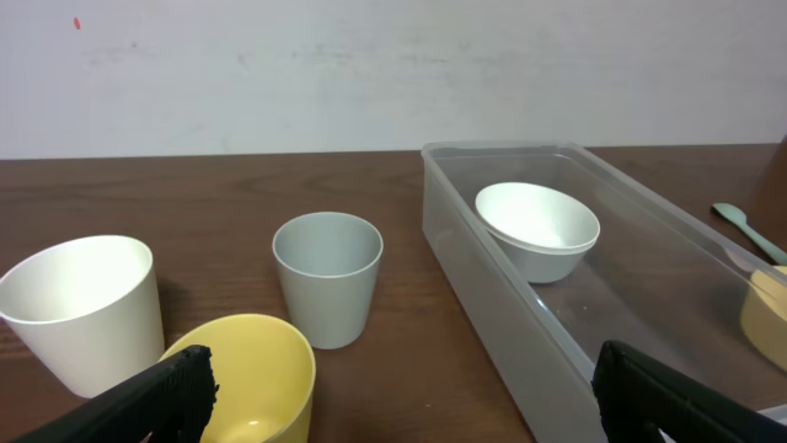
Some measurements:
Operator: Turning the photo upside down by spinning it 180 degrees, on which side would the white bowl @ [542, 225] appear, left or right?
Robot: left
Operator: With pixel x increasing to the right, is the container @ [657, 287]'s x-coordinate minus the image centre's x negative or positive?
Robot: positive
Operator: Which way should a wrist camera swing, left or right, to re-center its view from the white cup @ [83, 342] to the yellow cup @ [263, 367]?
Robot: right
